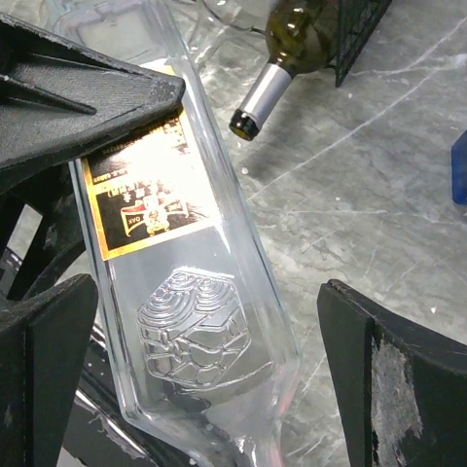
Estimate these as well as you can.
Operator: Which way do you shift the gripper sideways to narrow the gap between it and the black cap at (243,126)? Return JSON.
Robot: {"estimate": "right"}
Operator: Say the robot moves its gripper 50 cm forward in the direction it's pointing. Would the fingertips end up short of where they'd be level with the black cap at (243,126)? Return JSON.
Robot: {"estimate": false}
